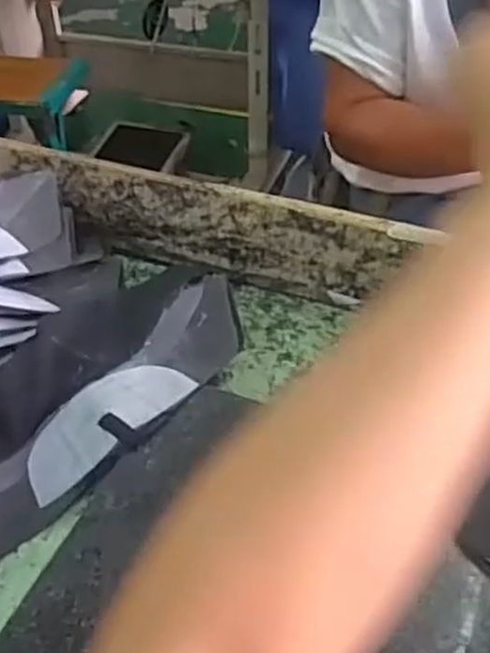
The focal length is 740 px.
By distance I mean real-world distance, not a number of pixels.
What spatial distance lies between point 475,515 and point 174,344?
272 mm

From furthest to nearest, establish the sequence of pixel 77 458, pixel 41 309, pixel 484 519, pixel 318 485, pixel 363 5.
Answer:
pixel 363 5
pixel 41 309
pixel 77 458
pixel 484 519
pixel 318 485

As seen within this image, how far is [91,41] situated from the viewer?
2452mm

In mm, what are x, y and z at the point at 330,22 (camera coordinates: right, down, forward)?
(100, -366, 929)

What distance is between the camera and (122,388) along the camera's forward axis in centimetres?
58.5

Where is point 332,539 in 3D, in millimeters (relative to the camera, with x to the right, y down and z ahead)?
(27, 68, 234)

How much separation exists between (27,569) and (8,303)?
0.22m

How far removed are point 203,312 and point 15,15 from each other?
190.4 cm

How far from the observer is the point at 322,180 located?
1.19 metres

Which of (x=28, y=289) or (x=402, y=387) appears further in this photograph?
(x=28, y=289)

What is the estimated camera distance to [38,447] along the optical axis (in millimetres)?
569

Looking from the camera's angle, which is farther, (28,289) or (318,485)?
(28,289)

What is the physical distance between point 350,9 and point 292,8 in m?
0.82

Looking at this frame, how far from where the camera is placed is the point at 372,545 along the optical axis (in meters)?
0.24

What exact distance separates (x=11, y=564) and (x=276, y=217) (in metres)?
0.38

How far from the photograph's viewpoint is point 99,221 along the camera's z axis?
78.4cm

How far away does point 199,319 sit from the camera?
25.35 inches

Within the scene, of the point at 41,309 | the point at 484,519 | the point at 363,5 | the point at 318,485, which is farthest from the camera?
the point at 363,5

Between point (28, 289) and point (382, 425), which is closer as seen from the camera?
point (382, 425)

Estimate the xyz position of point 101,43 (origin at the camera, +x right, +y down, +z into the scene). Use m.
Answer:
(-0.477, -0.927, 2.439)

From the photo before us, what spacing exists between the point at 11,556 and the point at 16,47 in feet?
6.78

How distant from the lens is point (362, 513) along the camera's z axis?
0.24m

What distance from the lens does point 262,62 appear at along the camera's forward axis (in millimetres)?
1843
